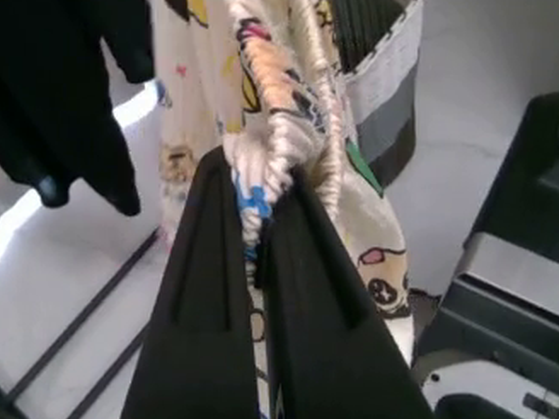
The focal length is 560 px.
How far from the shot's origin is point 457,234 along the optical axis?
114.9 cm

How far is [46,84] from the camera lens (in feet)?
2.200

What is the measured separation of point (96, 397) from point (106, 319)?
0.532 ft

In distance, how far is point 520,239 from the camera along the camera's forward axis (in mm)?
567

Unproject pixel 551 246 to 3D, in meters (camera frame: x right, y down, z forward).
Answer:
(0.248, 0.033, 0.561)

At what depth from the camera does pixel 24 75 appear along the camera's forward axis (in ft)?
2.162

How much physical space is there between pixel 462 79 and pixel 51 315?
1101 mm

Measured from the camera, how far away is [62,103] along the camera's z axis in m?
0.696

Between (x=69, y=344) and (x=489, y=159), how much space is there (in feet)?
3.171

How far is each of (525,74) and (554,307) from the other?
1.000 metres

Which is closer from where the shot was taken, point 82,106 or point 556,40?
point 82,106

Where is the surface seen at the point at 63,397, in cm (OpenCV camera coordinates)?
(-42.5, 37.1, 105.7)

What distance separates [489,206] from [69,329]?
0.878 meters

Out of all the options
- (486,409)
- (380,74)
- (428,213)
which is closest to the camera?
(486,409)

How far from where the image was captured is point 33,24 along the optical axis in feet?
1.968

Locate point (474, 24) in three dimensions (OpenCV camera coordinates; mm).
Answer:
(500, -485, 1503)

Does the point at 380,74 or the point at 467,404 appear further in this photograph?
the point at 380,74

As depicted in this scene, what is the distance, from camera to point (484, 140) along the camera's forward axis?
1277mm

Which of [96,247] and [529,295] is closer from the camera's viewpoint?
[529,295]

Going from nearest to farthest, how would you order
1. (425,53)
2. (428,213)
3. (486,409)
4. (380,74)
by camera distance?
(486,409) < (380,74) < (428,213) < (425,53)

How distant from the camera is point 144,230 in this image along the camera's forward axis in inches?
49.38

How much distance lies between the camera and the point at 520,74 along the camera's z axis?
1381 millimetres

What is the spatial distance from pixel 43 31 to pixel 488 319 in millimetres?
563
